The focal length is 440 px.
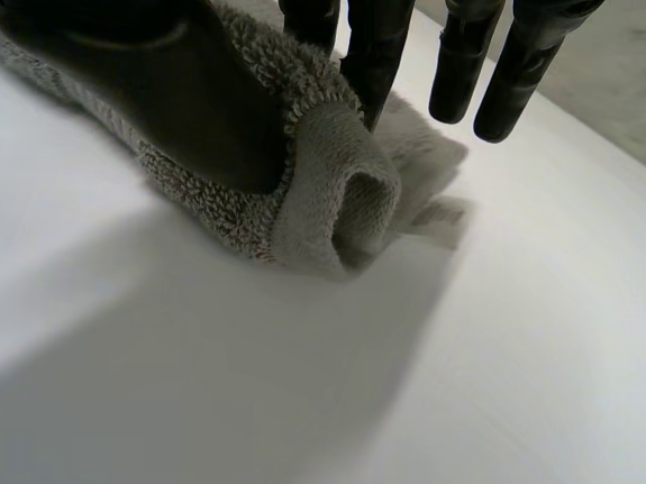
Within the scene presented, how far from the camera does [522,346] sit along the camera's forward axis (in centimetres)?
30.6

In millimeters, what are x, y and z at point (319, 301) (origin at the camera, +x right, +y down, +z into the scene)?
(-2, 36, 268)

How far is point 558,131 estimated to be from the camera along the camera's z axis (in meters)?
0.507

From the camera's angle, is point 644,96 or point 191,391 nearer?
point 191,391

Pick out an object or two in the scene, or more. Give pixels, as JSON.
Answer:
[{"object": "towel", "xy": [325, 189]}]

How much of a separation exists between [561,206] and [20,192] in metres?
0.430

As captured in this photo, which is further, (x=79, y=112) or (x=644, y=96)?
(x=644, y=96)

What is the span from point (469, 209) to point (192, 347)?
0.246 metres

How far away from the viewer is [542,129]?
1.621ft

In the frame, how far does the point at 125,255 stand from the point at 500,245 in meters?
0.275

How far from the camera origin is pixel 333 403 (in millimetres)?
239

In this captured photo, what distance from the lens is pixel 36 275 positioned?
0.717 ft

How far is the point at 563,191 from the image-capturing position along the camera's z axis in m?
0.434

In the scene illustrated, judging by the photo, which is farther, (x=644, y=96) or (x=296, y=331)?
(x=644, y=96)

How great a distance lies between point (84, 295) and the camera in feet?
0.729

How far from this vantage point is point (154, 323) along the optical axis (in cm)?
22.8

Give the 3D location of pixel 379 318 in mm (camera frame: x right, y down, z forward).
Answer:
(35, 47, 276)

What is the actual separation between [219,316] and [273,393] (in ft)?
0.165
